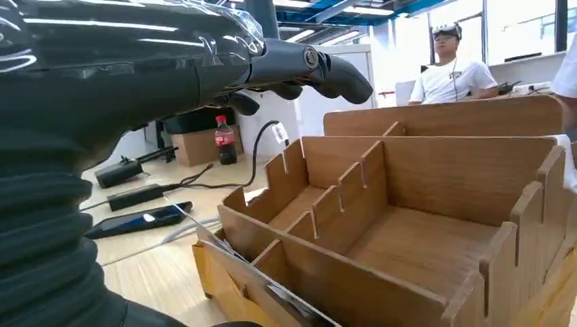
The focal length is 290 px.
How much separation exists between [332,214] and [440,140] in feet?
0.268

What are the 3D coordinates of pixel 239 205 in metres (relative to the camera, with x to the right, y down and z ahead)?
(-0.048, 0.036, 0.264)

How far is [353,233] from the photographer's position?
0.661 ft

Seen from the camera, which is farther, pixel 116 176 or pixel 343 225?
pixel 116 176

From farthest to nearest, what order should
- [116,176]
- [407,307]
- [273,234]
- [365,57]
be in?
[116,176], [365,57], [273,234], [407,307]

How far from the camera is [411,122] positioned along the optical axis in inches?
8.68

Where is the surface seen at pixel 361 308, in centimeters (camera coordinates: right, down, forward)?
(3.1, 6.4, 13.0)

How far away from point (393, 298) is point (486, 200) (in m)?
0.095

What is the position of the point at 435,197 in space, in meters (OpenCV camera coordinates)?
(0.093, 0.021, 0.191)

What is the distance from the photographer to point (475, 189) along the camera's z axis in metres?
0.169

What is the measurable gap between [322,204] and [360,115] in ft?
0.353

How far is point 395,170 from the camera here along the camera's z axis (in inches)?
8.34

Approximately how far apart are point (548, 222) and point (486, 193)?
0.038 meters

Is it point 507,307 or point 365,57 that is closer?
point 507,307

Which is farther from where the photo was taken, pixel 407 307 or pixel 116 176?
pixel 116 176

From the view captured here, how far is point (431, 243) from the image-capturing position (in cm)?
17.3

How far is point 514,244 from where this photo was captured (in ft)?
0.358

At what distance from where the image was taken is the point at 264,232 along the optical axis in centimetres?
18.5

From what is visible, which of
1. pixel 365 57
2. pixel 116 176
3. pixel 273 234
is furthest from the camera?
pixel 116 176

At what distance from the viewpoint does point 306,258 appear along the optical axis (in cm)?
15.4

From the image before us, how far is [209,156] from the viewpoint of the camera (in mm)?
1070

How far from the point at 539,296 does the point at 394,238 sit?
75 mm

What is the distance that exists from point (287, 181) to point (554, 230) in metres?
0.200
